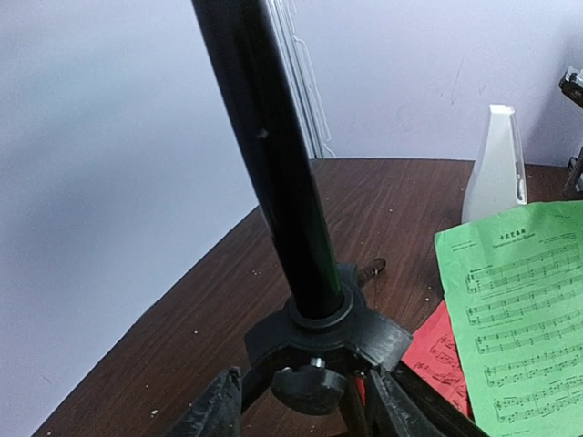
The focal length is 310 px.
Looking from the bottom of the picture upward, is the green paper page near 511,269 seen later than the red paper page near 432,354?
yes
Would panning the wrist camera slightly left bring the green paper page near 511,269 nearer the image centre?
no
